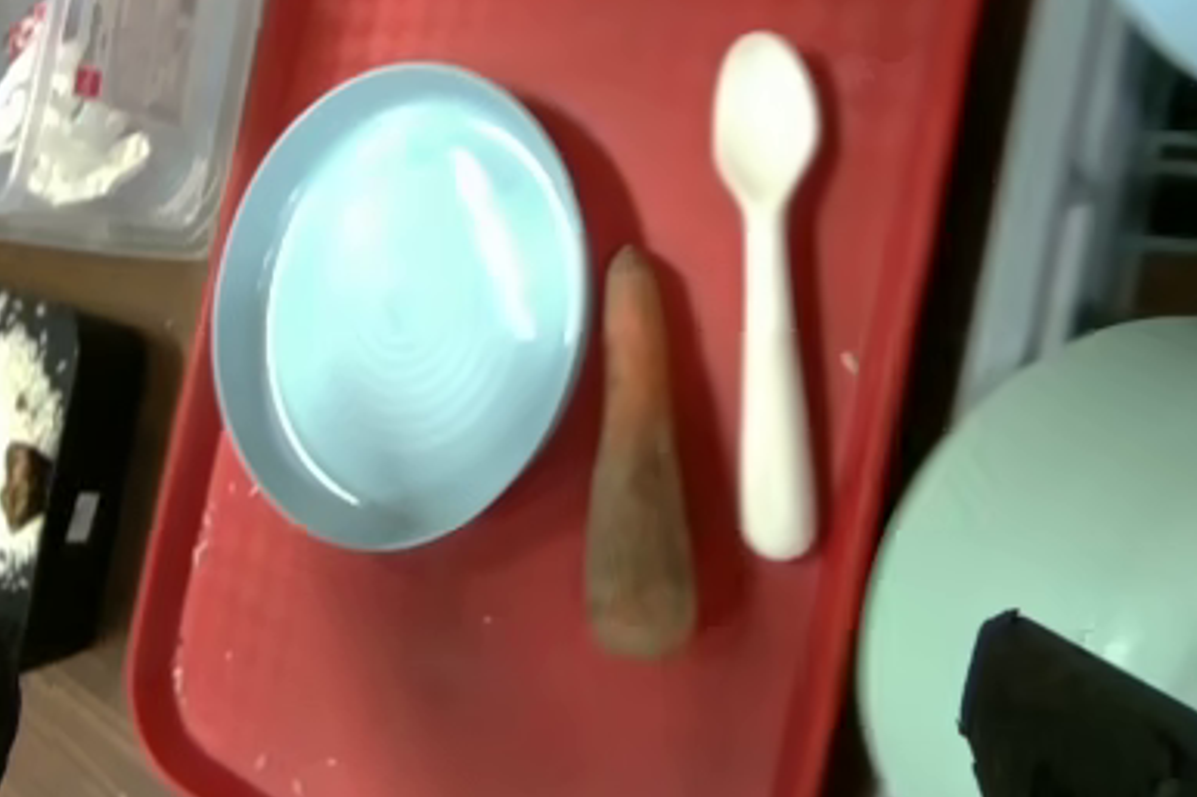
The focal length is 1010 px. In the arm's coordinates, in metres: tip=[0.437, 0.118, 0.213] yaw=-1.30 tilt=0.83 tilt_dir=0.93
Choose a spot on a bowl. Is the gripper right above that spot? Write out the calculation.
Bowl: pixel (1186, 575)
Where the gripper would land: (936, 550)
Error right in the image ≈ 0.056 m
Error up in the image ≈ 0.004 m
Image right, in the arm's axes = (cos(yaw), sin(yaw)) = (cos(-1.30), sin(-1.30)) = (0.267, -0.964)
Image up, in the arm's axes = (-sin(yaw), cos(yaw)) = (0.964, 0.267)
Move = error right * image right + error up * image up = 0.056 * (0.267, -0.964) + 0.004 * (0.964, 0.267) = (0.019, -0.053) m
New position = tip + move = (0.437, 0.118) + (0.019, -0.053) = (0.456, 0.065) m
Distance to move = sqrt(0.019^2 + (-0.053)^2) = 0.056 m
Lined up (within 0.02 m)? 0.056 >= 0.02, so no
